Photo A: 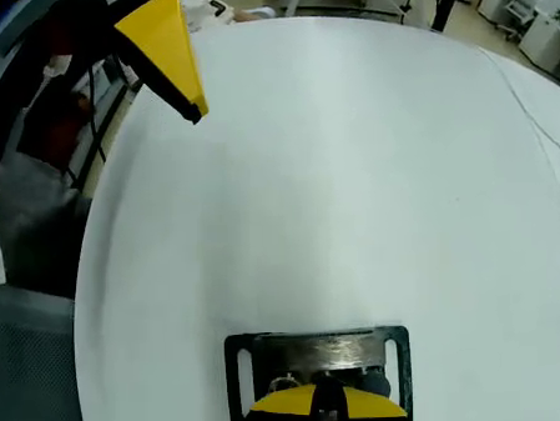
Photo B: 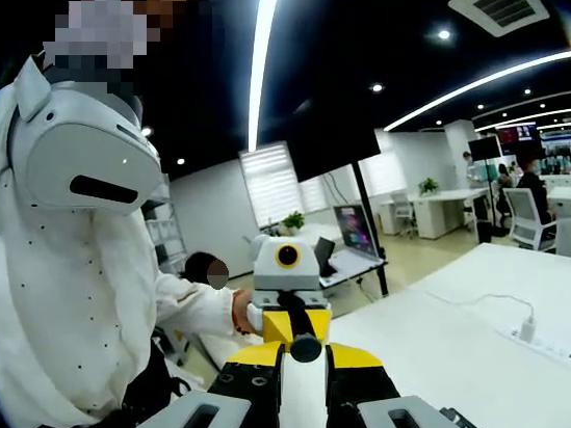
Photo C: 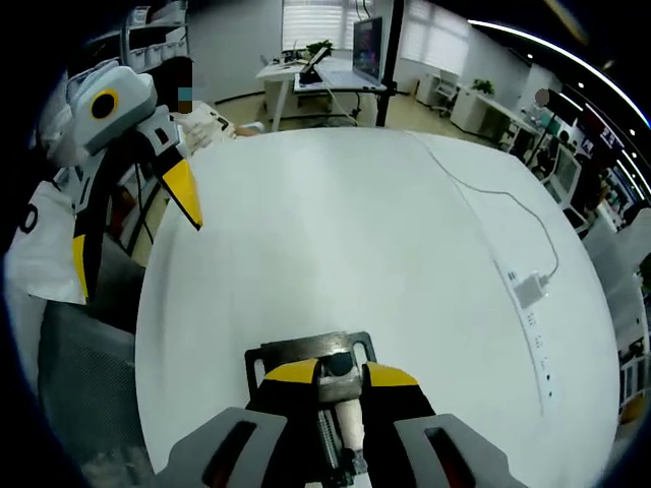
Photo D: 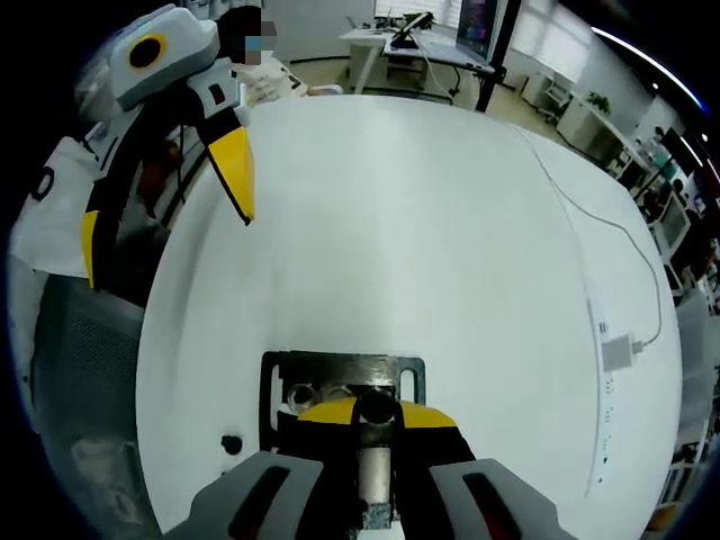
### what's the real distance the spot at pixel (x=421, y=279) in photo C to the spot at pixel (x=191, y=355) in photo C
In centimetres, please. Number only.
30.4

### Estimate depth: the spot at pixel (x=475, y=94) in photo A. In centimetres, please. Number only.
28.0

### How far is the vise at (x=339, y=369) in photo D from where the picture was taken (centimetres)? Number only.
14.6

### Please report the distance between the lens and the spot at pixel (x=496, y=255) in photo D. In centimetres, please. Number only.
24.0

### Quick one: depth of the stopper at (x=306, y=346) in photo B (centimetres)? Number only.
12.0

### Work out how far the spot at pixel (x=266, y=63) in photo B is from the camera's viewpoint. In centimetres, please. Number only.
234.5

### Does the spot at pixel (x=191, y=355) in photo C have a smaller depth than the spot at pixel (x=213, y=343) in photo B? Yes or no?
yes

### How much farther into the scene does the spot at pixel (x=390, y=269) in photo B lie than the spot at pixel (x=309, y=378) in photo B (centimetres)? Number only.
229.1

